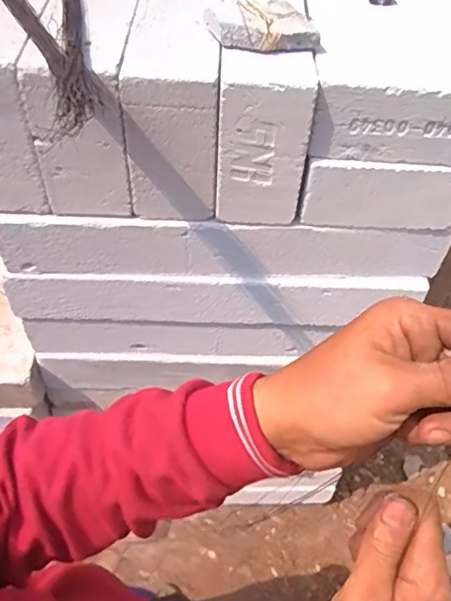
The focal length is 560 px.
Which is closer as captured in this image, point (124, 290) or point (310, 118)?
point (310, 118)

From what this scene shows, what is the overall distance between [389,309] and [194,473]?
0.467ft

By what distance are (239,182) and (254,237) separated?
0.096m

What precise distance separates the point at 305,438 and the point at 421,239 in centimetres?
49.2

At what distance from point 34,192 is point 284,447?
0.484m

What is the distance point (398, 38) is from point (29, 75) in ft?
1.313

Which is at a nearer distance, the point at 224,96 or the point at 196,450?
the point at 196,450

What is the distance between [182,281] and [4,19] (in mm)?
375

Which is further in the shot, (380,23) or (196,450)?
(380,23)

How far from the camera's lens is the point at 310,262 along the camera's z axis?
2.434ft

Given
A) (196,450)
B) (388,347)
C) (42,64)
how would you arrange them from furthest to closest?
1. (42,64)
2. (196,450)
3. (388,347)

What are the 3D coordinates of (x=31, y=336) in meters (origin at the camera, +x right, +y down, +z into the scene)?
(-0.296, 0.053, 0.872)

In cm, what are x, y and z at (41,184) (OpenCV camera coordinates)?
(-21.5, -13.6, 64.8)

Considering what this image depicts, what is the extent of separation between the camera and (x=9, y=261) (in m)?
0.742

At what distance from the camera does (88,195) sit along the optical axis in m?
0.662

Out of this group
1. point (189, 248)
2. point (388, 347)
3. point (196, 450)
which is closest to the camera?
point (388, 347)

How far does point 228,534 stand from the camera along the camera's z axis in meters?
1.445

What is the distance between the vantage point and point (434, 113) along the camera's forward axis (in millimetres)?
556

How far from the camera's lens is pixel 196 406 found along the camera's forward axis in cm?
32.5

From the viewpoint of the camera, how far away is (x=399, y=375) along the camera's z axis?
10.50 inches

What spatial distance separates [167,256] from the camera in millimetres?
734

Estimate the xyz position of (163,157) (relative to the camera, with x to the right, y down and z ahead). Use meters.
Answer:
(-0.069, -0.160, 0.614)

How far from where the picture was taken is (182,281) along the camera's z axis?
76.6cm
